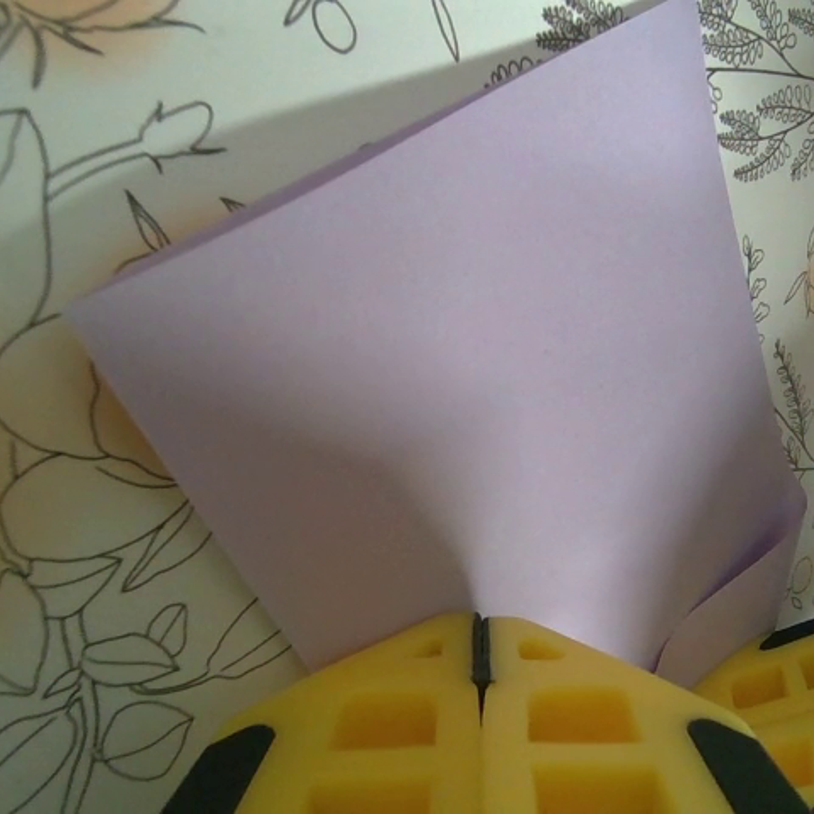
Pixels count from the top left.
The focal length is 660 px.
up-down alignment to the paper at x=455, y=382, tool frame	Up: 4 centimeters.
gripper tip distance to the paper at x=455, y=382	4 centimeters.
